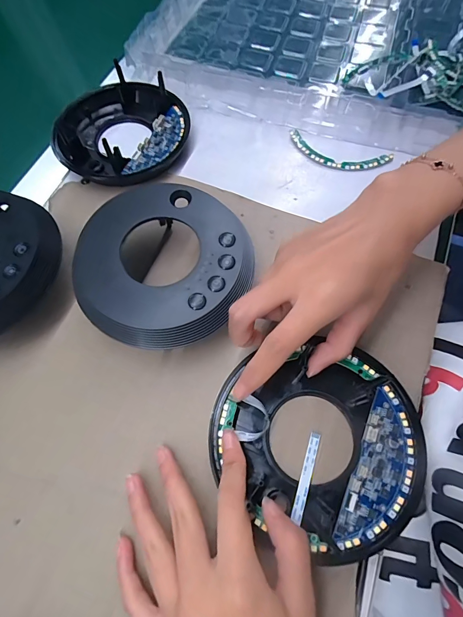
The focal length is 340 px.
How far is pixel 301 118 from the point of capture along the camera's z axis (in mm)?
341

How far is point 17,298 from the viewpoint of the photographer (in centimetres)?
23.5

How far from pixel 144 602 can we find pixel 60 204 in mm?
305

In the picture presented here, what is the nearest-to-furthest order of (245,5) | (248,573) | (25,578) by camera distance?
1. (248,573)
2. (25,578)
3. (245,5)

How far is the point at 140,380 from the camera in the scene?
0.251 metres

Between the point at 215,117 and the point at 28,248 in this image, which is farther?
the point at 215,117

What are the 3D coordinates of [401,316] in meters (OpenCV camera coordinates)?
(0.133, 0.006, 0.267)

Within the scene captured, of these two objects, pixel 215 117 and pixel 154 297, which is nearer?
pixel 154 297

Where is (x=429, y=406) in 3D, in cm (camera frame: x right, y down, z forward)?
(16.2, 8.0, 27.9)

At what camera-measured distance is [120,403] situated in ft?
0.811

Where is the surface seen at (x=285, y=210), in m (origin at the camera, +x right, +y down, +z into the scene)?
(0.048, -0.088, 0.306)

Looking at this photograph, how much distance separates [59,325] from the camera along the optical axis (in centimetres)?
26.6

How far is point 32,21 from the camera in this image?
734 mm

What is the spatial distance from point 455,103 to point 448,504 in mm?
364

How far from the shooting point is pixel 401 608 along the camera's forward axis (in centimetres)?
28.1

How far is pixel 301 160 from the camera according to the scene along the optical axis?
330mm

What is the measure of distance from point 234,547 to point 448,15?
0.595 metres

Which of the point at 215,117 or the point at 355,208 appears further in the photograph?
the point at 215,117

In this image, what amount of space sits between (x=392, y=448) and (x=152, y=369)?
0.554ft

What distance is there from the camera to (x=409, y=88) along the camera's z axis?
32.3 cm

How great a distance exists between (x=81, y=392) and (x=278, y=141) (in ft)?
0.952

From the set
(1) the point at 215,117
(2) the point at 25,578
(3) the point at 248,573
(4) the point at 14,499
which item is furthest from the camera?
(1) the point at 215,117

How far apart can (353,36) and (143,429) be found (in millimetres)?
473
